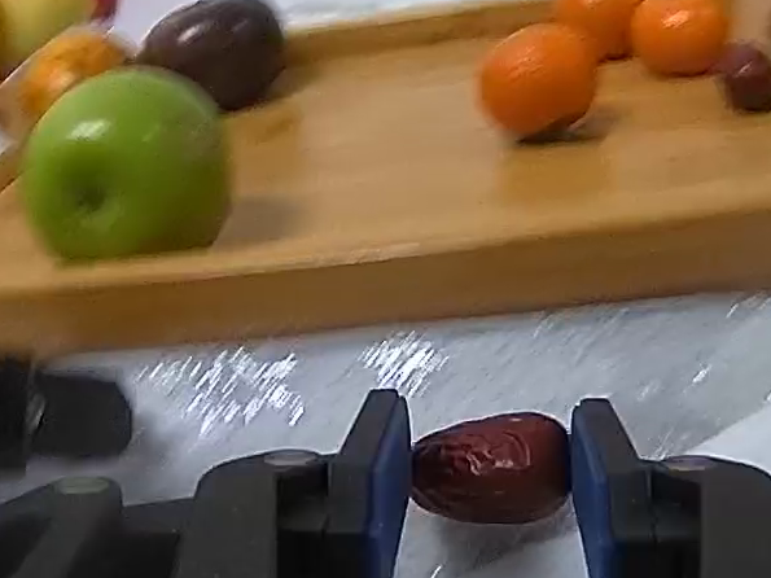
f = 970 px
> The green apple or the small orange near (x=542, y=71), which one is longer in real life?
The green apple
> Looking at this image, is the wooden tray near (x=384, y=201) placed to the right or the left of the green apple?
Right
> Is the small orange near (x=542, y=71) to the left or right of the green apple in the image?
Right
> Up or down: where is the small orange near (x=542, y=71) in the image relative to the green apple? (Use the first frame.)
Up
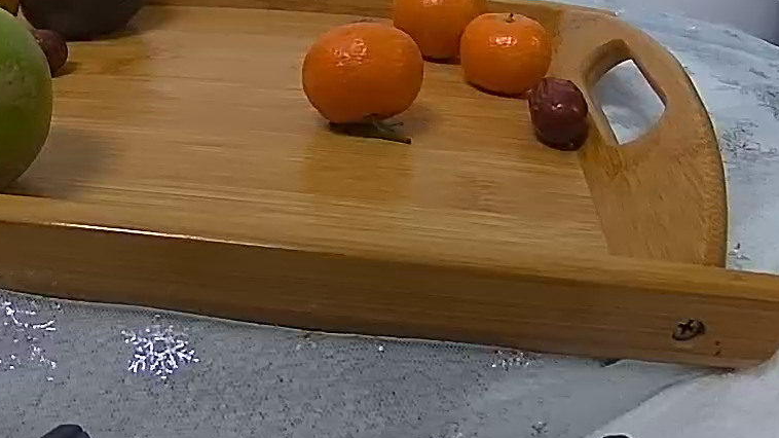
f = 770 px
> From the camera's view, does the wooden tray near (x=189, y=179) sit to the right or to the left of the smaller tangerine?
Left
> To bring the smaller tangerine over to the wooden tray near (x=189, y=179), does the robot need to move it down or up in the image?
Down
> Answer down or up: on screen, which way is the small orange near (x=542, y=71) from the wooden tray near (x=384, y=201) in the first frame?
Up
